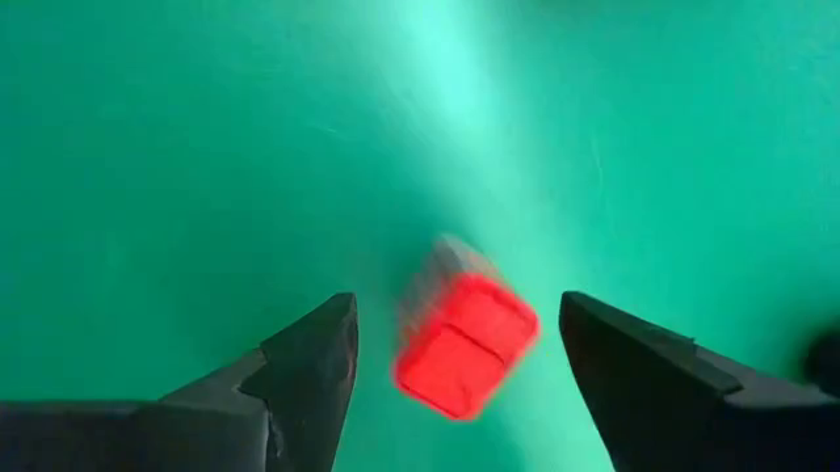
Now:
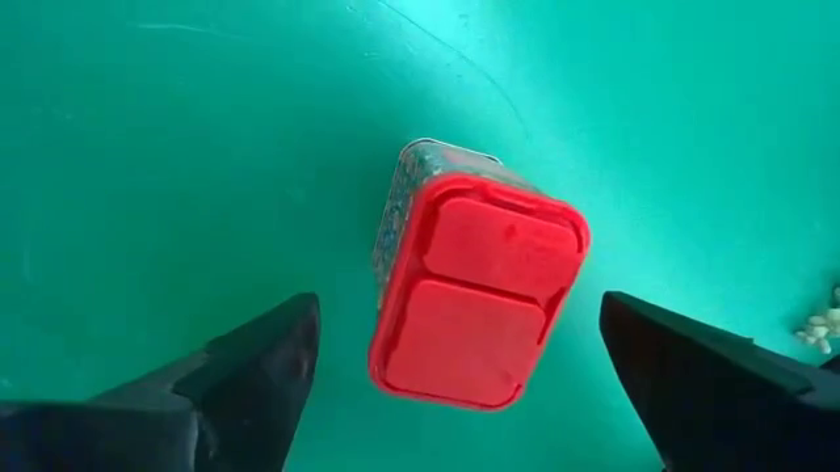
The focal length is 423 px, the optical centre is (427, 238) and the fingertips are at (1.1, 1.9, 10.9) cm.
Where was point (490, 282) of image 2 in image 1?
[480, 339]
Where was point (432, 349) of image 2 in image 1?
[436, 370]
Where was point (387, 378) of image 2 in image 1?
[406, 382]
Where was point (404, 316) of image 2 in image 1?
[428, 346]
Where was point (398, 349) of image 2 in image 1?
[419, 365]
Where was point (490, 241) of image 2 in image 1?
[484, 317]
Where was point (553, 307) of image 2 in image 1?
[508, 364]
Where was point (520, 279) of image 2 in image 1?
[495, 342]
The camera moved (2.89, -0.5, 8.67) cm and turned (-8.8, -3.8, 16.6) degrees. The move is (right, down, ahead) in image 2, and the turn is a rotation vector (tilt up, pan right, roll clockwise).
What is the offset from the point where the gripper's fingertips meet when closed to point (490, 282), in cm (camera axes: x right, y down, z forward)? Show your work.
In image 1: (480, 339)
Lens distortion: small
Corrected for the turn = (480, 339) rotated by (8.8, 3.8, -16.6) degrees = (524, 251)
Shift in x = 524 - 490 = 34 px
Pixels from centre = 524 - 427 = 97 px
Depth = (focal length · move right - pixels from centre · move ahead) / shift = (423 · 2.89 - 97 · 8.67) / 34 = (1222.47 - 840.99) / 34 = 381.48 / 34 = 11.2 cm
Right of the camera = (x - centre x) · depth / focal length = (490 - 427) · 11.2 / 423 = 1.7 cm
Down from the camera = (y - centre y) · depth / focal length = (282 - 238) · 11.2 / 423 = 1.2 cm
From the fingertips = (right, down, depth) - fingertips = (1.7, 1.2, 11.2) - (1.1, 1.9, 10.9) = (0.6, -0.7, 0.3) cm
If I closed now, would that point be between the fingertips? yes
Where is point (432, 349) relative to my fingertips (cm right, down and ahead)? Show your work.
In image 1: (436, 370)
Lens distortion: small
Corrected for the turn = (436, 370) rotated by (8.8, 3.8, -16.6) degrees = (490, 291)
Shift in x = 490 - 432 = 58 px
Pixels from centre = 490 - 427 = 63 px
Depth = (focal length · move right - pixels from centre · move ahead) / shift = (423 · 2.89 - 63 · 8.67) / 58 = (1222.47 - 546.21) / 58 = 676.26 / 58 = 11.7 cm
Right of the camera = (x - centre x) · depth / focal length = (432 - 427) · 11.7 / 423 = 0.1 cm
Down from the camera = (y - centre y) · depth / focal length = (349 - 238) · 11.7 / 423 = 3.1 cm
From the fingertips = (right, down, depth) - fingertips = (0.1, 3.1, 11.7) - (1.1, 1.9, 10.9) = (-1.0, 1.2, 0.8) cm
If I closed now, would that point be between the fingertips? maybe
